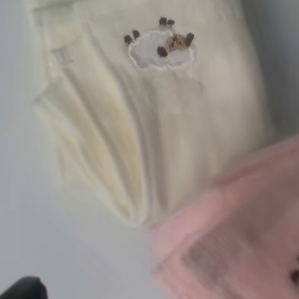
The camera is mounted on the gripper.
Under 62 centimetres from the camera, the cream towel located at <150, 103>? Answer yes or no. Yes.
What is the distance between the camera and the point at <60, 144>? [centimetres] The point at <60, 144> sits about 34.1 centimetres away.
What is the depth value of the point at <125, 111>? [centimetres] Estimated at 31.8 centimetres.
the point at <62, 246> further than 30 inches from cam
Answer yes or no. No.
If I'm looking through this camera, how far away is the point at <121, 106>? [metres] That's 0.321 metres.
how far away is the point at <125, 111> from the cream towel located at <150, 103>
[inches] Around 0.6 inches.
